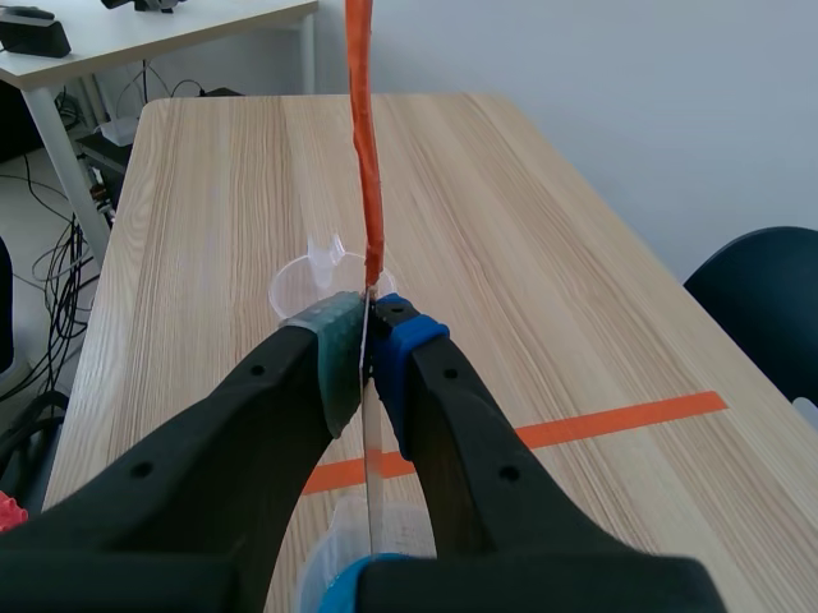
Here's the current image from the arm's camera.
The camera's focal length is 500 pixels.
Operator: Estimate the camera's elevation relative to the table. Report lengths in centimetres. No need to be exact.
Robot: The camera is 34 centimetres above the table.
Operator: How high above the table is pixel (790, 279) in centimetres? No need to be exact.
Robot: Relative to the table, the height of pixel (790, 279) is 3 centimetres.
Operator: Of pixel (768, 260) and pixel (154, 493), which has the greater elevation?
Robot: Of pixel (768, 260) and pixel (154, 493), pixel (154, 493) is higher.
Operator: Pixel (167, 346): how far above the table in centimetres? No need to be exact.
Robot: Pixel (167, 346) is 0 centimetres above the table.
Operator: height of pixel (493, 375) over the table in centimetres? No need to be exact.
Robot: Pixel (493, 375) is 0 centimetres above the table.
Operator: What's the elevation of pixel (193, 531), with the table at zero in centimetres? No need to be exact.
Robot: Relative to the table, the height of pixel (193, 531) is 28 centimetres.
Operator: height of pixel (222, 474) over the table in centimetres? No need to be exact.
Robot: Relative to the table, the height of pixel (222, 474) is 28 centimetres.
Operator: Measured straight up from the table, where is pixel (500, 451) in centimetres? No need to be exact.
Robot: Measured up from the table, pixel (500, 451) is at 28 centimetres.
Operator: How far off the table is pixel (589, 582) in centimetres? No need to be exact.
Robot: Pixel (589, 582) is 30 centimetres above the table.
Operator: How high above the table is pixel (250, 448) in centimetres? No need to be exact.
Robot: Relative to the table, the height of pixel (250, 448) is 27 centimetres.
